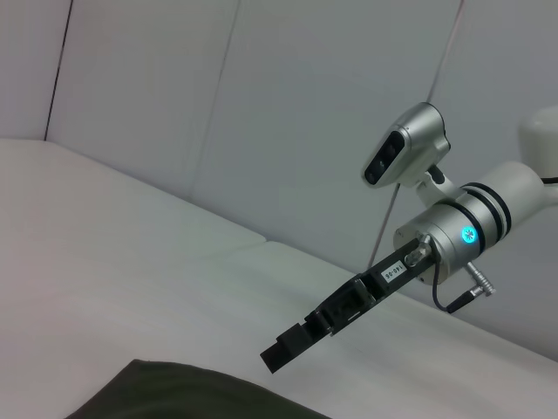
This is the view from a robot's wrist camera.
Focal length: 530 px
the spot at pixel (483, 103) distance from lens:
31.9 inches
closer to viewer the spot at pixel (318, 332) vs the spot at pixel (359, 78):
The spot at pixel (318, 332)
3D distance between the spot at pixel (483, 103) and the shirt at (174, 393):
24.8 inches
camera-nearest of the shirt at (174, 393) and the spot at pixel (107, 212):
The shirt at (174, 393)
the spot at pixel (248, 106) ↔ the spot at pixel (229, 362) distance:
23.2 inches
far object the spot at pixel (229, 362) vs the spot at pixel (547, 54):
The spot at pixel (547, 54)
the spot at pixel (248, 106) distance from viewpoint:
38.7 inches
